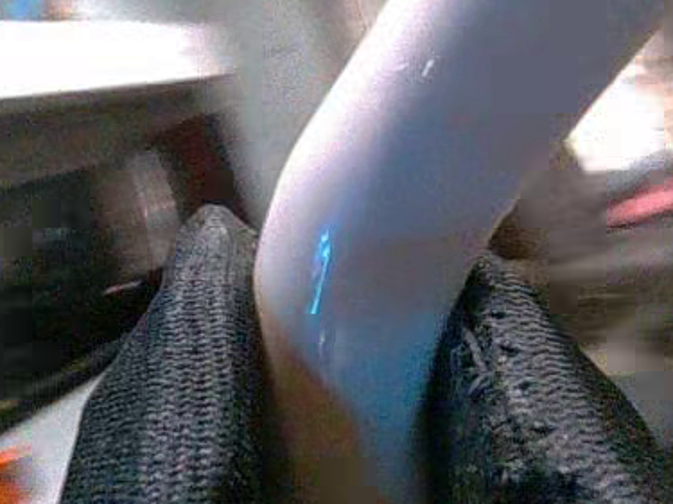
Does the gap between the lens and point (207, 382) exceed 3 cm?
Yep

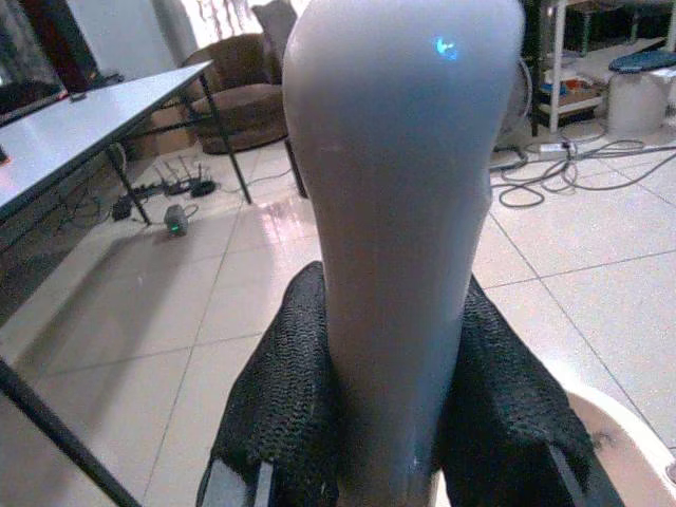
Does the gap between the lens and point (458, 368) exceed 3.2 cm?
Yep

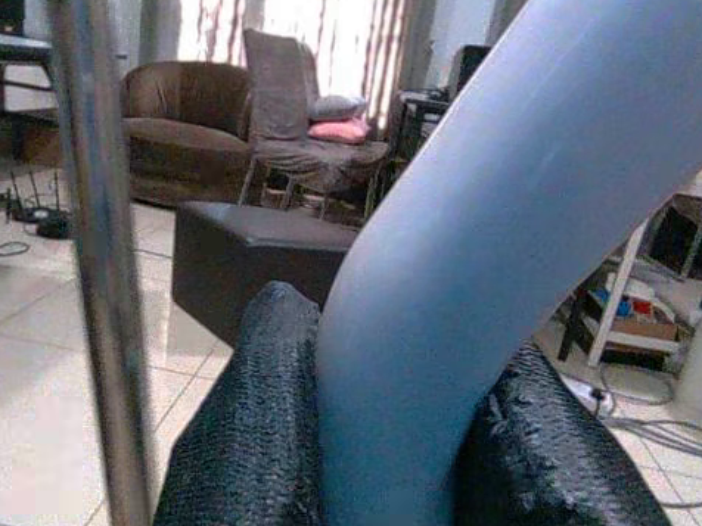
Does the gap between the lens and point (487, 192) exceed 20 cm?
Nope

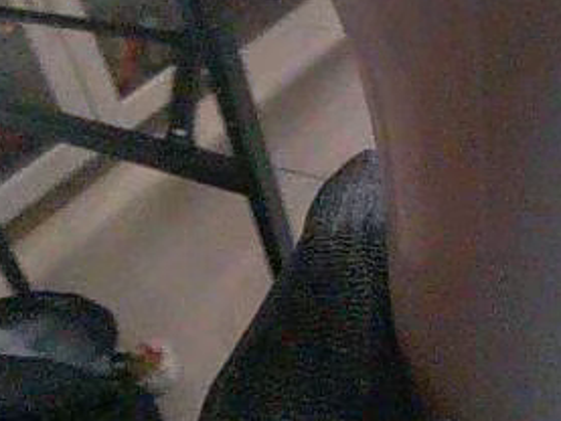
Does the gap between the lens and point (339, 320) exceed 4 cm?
Yep

